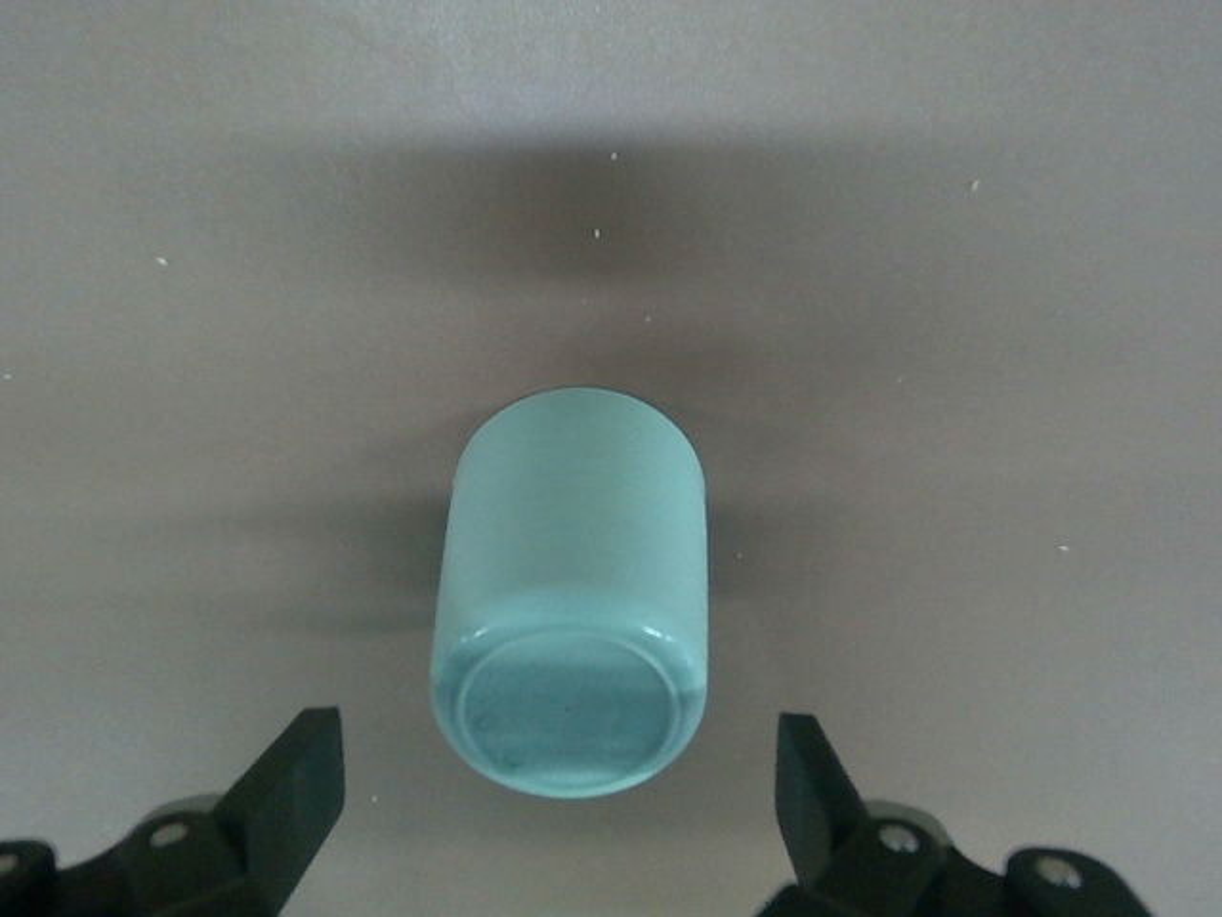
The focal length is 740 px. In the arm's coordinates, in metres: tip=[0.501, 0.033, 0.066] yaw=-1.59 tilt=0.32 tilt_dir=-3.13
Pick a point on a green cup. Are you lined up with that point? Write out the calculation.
Green cup: pixel (573, 618)
Going straight down, the gripper lands at: (567, 730)
Error right in the image ≈ 0.003 m
Error up in the image ≈ 0.040 m
Image right, in the arm's axes = (cos(yaw), sin(yaw)) = (cos(-1.59), sin(-1.59)) = (-0.019, -1.000)
Image up, in the arm's axes = (-sin(yaw), cos(yaw)) = (1.000, -0.019)
Move = error right × image right + error up × image up = 0.003 × (-0.019, -1.000) + 0.040 × (1.000, -0.019) = (0.040, -0.004) m
Goal = tip + move = (0.501, 0.033) + (0.040, -0.004) = (0.541, 0.029) m
Length of the move = √(0.040² + (-0.004)²) = 0.040 m
Lined up (within 0.02 m)? 0.040 ≥ 0.02, so no
